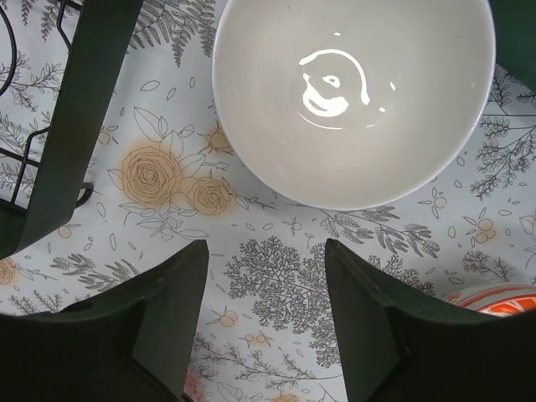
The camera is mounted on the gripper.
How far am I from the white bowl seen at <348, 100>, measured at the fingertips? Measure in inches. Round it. roughly 4 in
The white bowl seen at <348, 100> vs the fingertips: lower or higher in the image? higher
